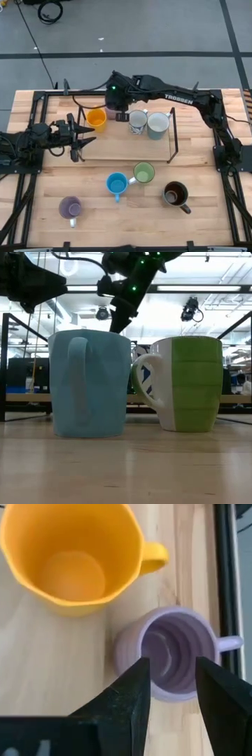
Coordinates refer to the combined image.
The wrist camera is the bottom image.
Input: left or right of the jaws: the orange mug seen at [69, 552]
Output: Left
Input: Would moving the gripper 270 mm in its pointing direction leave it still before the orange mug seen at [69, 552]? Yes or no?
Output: No
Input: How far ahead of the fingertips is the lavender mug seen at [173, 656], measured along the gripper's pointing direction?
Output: ~158 mm
